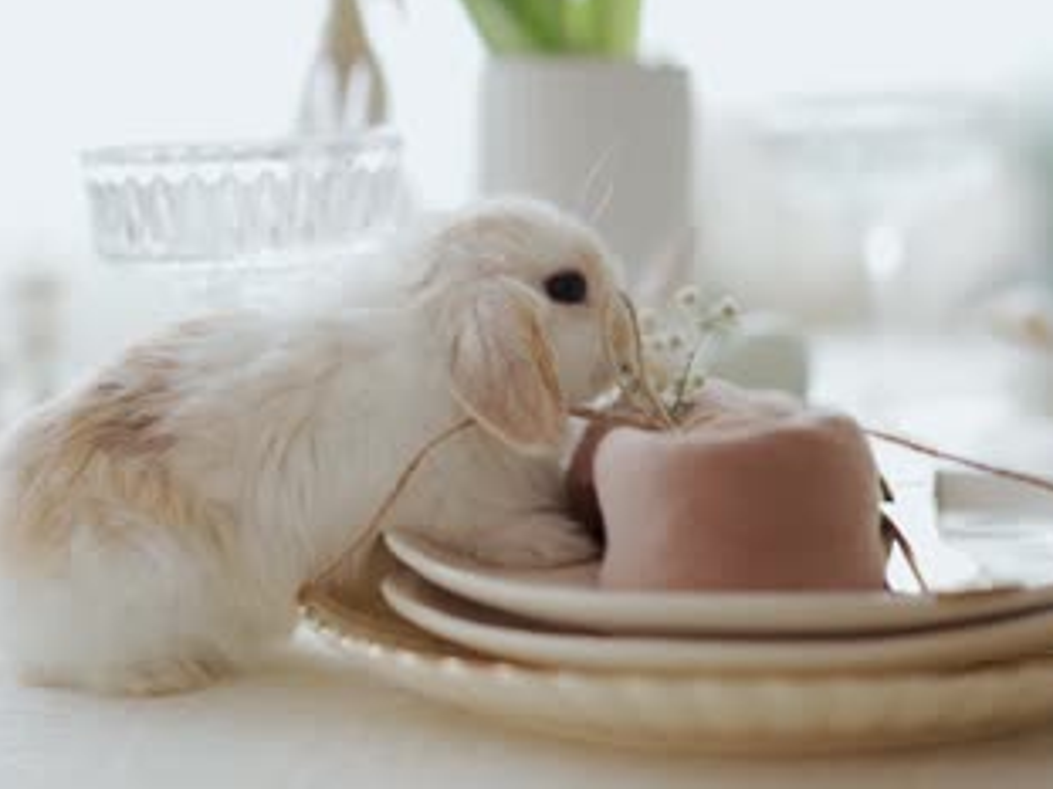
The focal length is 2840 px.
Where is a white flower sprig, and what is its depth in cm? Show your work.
Pixel: (682, 343)
Edges: (661, 404), (702, 292)
Apparent size = √((702 − 661)² + (404 − 292)²) = 119 px
Physical size ≈ 3.7 cm
Distance = focal length × physical size ÷ apparent size = 2840 × 3.7 ÷ 119 = 88.3 cm
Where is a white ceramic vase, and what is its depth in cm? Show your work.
Pixel: (594, 143)
Edges: (485, 79), (689, 201)
Apparent size = √((689 − 485)² + (201 − 79)²) = 238 px
Physical size ≈ 9.6 cm
Distance = focal length × physical size ÷ apparent size = 2840 × 9.6 ÷ 238 = 114.6 cm
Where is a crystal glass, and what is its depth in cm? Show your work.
Pixel: (245, 201)
Edges: (89, 211), (404, 191)
Apparent size = √((404 − 89)² + (211 − 191)²) = 316 px
Physical size ≈ 10.8 cm
Distance = focal length × physical size ÷ apparent size = 2840 × 10.8 ÷ 316 = 97.1 cm
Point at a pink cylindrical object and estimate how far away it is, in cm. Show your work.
Pixel: (743, 499)
Edges: (600, 499), (875, 499)
Apparent size = 875 − 600 = 275 px
Physical size ≈ 7.3 cm
Distance = focal length × physical size ÷ apparent size = 2840 × 7.3 ÷ 275 = 75.4 cm
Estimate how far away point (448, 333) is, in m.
0.825
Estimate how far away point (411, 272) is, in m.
0.842
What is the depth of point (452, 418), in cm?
83.2
